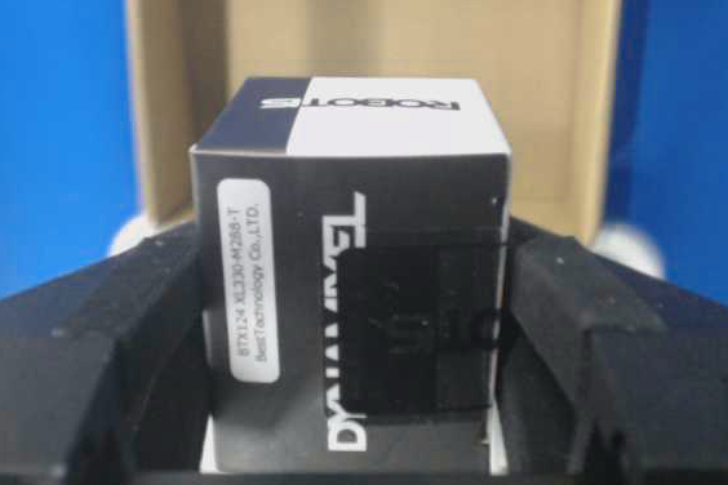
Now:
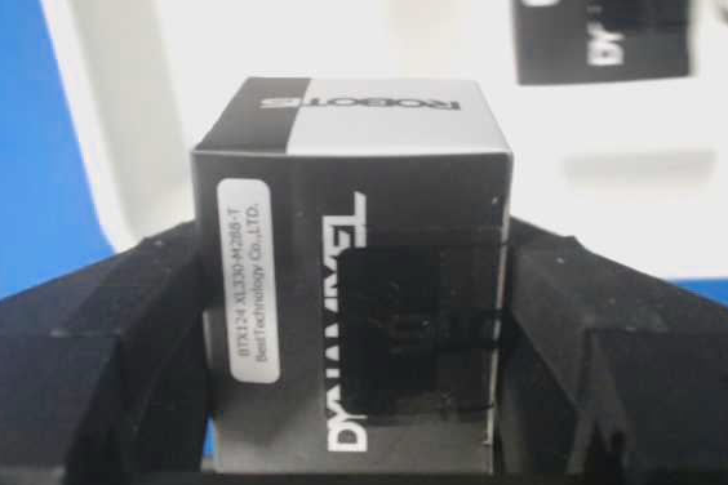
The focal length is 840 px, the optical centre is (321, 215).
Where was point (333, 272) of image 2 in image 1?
moved
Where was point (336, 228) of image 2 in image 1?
moved
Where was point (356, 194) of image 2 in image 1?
moved
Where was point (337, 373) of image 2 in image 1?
moved
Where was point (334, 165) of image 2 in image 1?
moved
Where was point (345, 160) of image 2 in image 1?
moved
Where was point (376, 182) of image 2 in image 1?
moved
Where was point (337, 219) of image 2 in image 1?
moved
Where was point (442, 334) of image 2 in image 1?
moved
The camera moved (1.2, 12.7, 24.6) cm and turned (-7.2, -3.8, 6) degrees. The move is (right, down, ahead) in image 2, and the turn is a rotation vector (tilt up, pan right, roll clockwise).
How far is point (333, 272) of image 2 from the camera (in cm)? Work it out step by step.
Match in image 1: it moved, so can't triangulate
Depth ≈ 12.4 cm
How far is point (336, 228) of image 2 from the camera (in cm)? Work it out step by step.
Match in image 1: it moved, so can't triangulate
Depth ≈ 12.1 cm
